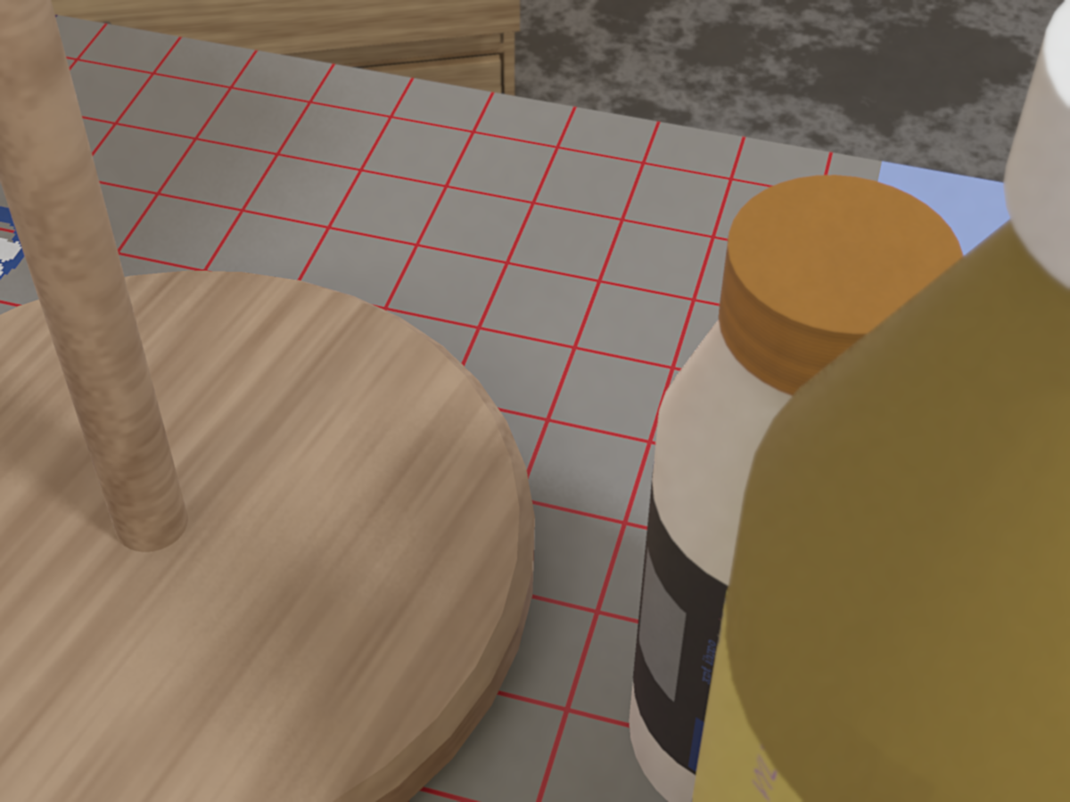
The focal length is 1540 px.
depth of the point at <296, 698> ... 273 millimeters
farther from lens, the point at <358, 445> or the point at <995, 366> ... the point at <358, 445>
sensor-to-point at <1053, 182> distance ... 113 millimeters
